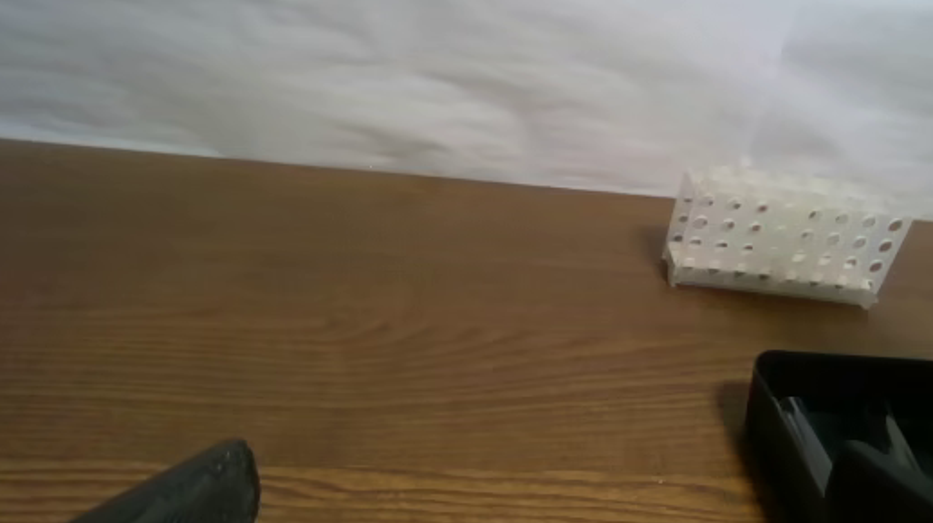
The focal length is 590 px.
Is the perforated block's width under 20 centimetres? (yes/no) yes
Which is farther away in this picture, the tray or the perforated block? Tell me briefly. I'd go with the perforated block.
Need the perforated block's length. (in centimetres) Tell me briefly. Probably 19.2 centimetres.
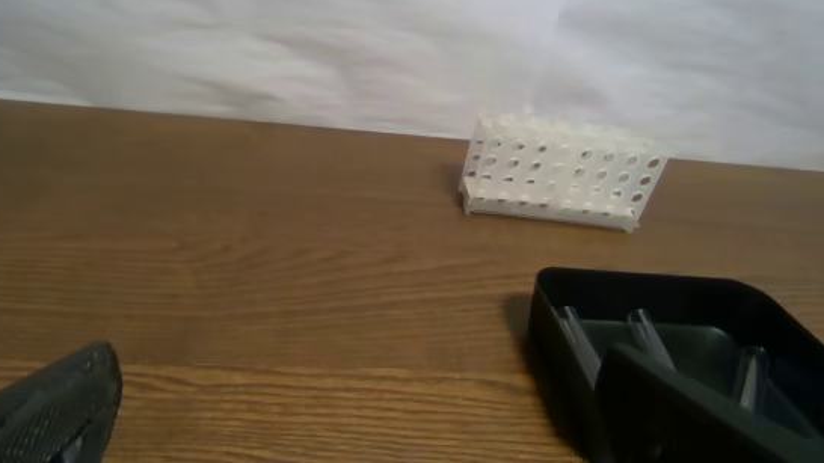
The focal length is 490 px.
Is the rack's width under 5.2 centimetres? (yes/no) no
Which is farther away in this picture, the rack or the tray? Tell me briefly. I'd go with the rack.
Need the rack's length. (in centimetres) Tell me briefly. Probably 19.1 centimetres.
